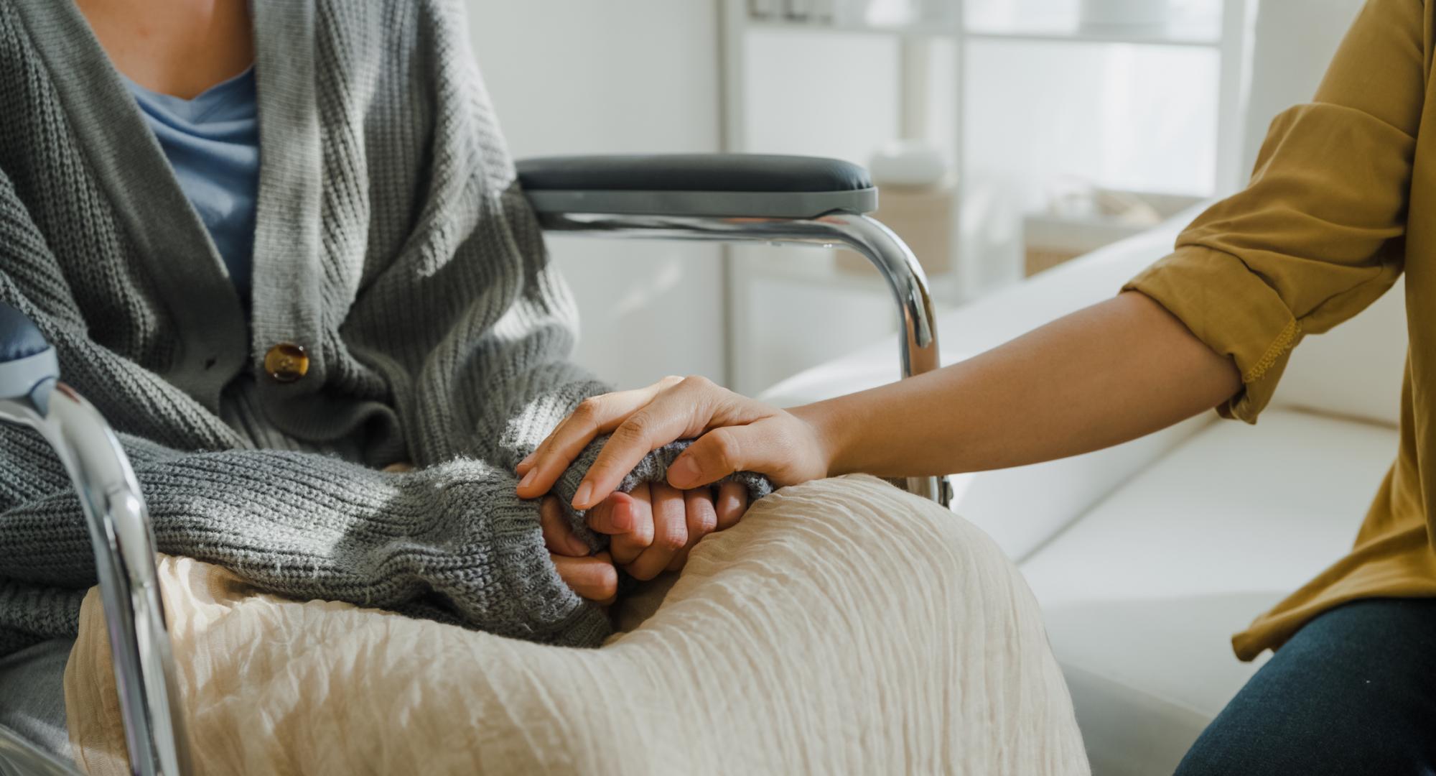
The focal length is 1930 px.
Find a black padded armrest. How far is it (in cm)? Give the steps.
Position in the image: (698, 185)
Endpoints: (520, 182), (876, 188)
Apparent size = √((876 - 520)² + (188 - 182)²) = 356 px
True size ≈ 26.0 cm
Depth = focal length · true size / apparent size = 1930 · 26.0 / 356 = 141.0 cm
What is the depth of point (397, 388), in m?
1.44
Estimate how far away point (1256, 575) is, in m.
1.60
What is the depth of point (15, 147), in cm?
131.3
